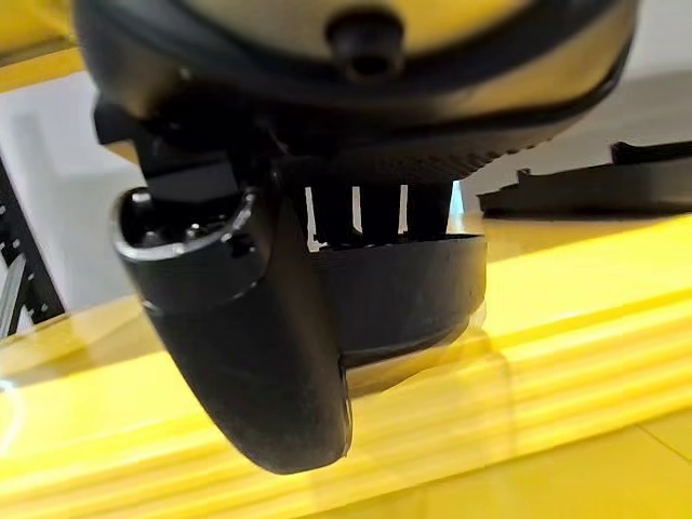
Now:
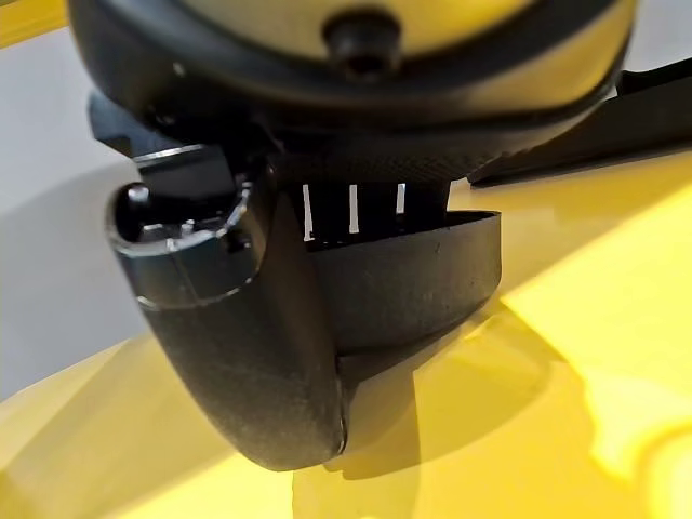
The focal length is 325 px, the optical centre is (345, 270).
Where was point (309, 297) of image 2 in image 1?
on the gripper
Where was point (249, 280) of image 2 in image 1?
on the gripper
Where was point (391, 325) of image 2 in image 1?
on the gripper
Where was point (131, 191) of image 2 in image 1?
on the gripper
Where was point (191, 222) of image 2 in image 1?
on the gripper
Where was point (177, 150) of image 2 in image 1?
moved
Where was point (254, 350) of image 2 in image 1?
on the gripper
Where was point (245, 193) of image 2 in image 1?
on the gripper
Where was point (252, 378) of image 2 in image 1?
on the gripper
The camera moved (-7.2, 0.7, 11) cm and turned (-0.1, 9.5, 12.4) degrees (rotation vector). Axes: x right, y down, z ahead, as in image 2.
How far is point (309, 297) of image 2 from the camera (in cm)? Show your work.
In image 1: it moves with the camera, so can't triangulate
Estimated depth: about 6.7 cm
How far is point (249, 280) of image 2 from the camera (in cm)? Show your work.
In image 1: it moves with the camera, so can't triangulate
Estimated depth: about 5.4 cm
